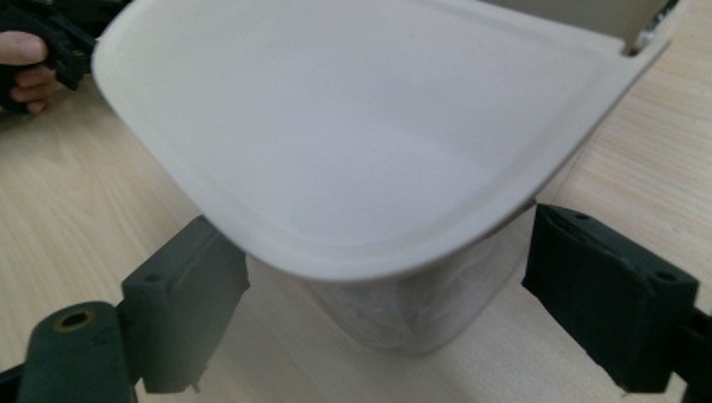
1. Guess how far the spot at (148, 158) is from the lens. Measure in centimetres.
26.5 cm.
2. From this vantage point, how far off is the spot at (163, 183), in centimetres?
24.7 cm.
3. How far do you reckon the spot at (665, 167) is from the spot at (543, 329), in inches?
4.9 in.
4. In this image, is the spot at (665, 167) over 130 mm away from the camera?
Yes.
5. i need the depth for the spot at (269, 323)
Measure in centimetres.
18.0 cm.
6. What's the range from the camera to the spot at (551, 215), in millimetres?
88 mm.
